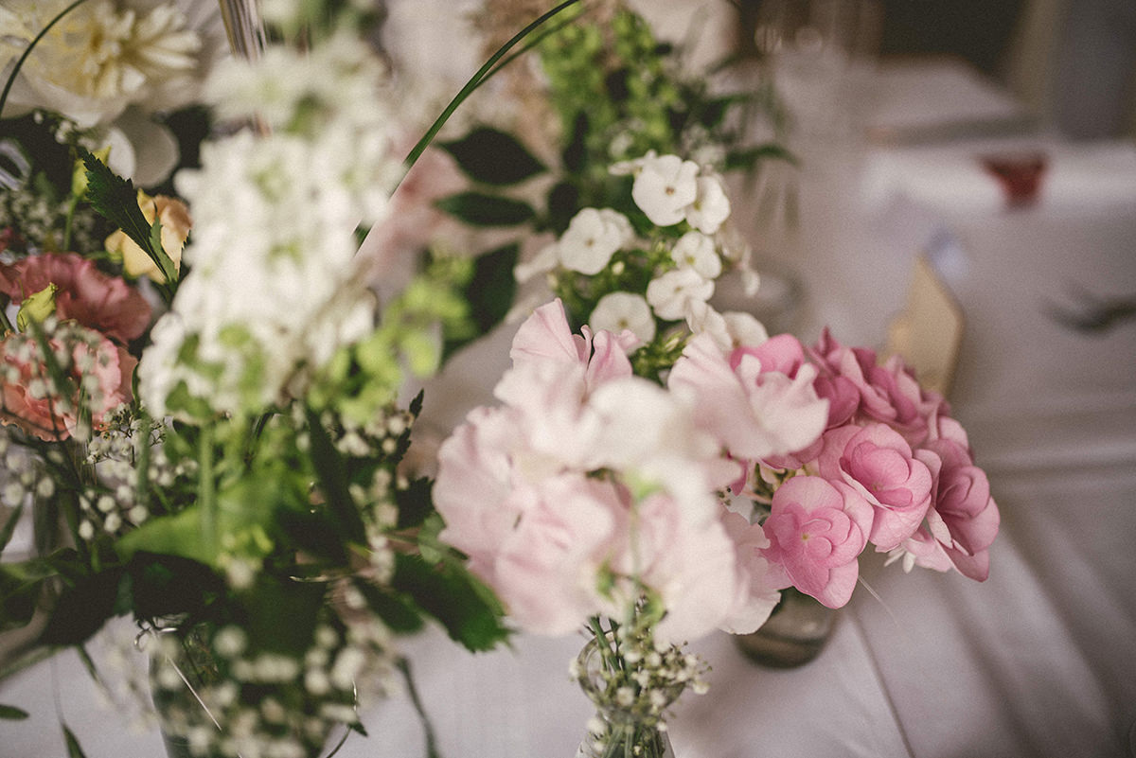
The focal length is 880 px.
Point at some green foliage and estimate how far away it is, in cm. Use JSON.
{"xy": [125, 212], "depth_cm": 32.3}
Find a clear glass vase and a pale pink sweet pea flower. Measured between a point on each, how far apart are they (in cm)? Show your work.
Clear glass vase: pixel (790, 632), depth ≈ 40.7 cm
Pale pink sweet pea flower: pixel (478, 484), depth ≈ 26.9 cm
Difference across the image ≈ 15.7 cm
Depth difference = 40.7 − 26.9 = 13.8 cm
Total distance = √(difference across the image² + depth difference²) = √(15.7² + 13.8²) = 20.9 cm
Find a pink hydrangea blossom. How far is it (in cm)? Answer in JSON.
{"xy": [817, 537], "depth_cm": 31.3}
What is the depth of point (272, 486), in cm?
25.0
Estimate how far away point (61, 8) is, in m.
0.398
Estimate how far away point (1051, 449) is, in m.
0.562
